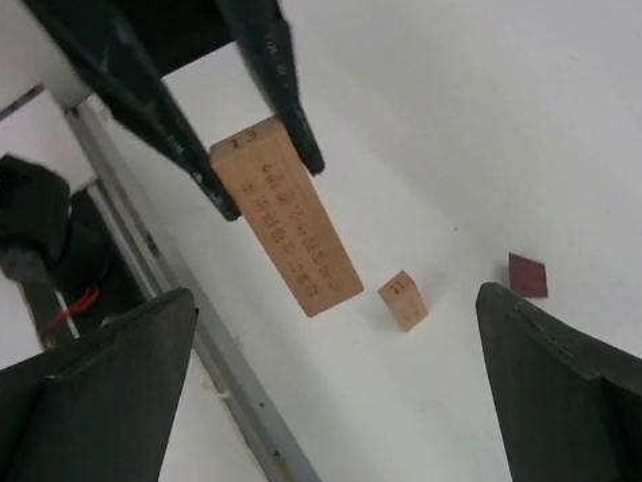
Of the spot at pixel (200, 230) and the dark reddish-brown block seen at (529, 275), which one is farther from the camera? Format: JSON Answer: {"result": "spot at pixel (200, 230)"}
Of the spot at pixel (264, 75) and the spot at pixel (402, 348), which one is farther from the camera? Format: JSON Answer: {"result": "spot at pixel (402, 348)"}
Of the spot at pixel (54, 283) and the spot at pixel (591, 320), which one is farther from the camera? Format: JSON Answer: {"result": "spot at pixel (54, 283)"}
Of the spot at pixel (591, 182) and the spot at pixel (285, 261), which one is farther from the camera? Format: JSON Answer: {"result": "spot at pixel (591, 182)"}
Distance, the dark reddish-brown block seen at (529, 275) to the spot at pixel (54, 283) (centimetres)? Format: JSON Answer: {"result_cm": 42.7}
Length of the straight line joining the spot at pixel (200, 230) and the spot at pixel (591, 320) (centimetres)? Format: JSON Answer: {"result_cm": 36.7}
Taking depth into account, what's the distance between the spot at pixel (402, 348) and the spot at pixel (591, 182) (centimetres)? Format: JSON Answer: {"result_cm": 21.5}
